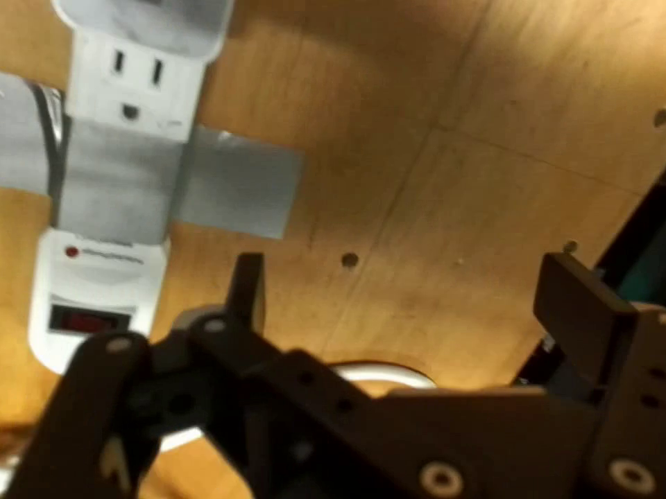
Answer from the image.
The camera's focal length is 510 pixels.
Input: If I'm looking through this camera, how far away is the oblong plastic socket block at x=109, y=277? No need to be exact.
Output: About 0.21 m.
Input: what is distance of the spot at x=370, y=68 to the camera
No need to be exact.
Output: About 0.23 m.
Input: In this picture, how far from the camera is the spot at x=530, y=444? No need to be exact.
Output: About 0.08 m.
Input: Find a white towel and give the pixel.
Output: White towel not visible.
